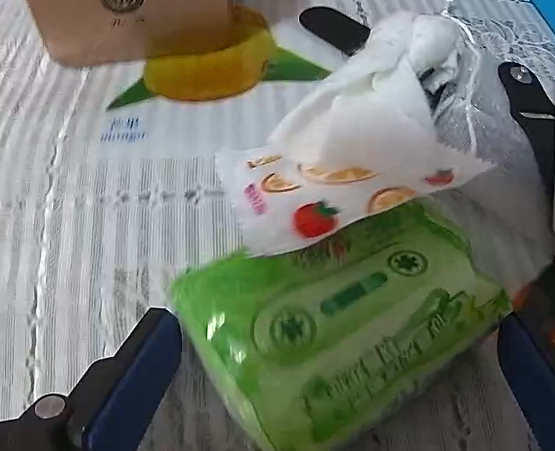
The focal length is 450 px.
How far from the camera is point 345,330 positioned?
3.61 inches

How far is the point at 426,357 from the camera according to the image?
0.093 m

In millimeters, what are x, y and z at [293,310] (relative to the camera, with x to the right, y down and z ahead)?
(3, 18, 95)

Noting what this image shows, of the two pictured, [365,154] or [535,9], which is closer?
[365,154]

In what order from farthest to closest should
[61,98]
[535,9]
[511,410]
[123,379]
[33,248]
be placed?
[535,9], [61,98], [33,248], [511,410], [123,379]

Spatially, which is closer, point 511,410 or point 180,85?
point 511,410

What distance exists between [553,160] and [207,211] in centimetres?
12.5

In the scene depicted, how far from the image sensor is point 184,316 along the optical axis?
0.103 meters

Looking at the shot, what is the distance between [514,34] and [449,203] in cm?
11.4

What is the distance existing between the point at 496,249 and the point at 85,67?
0.177 meters

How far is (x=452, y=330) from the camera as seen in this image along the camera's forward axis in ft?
0.307

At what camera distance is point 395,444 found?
10.7 centimetres

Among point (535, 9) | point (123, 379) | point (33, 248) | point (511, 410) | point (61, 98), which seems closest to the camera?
point (123, 379)

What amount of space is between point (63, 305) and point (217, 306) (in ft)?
0.197

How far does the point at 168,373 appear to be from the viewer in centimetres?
10.6

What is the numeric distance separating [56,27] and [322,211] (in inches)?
5.28

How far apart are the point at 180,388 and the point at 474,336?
0.078 metres

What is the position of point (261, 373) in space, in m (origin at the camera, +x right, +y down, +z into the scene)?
(-0.004, 0.030, 0.089)

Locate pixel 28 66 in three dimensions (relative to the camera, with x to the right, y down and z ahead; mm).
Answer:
(-117, -69, 173)

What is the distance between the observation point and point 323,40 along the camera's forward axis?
6.91 inches

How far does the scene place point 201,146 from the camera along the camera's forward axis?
5.92 inches

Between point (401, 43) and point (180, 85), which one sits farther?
point (180, 85)

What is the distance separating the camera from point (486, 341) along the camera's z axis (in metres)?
0.119
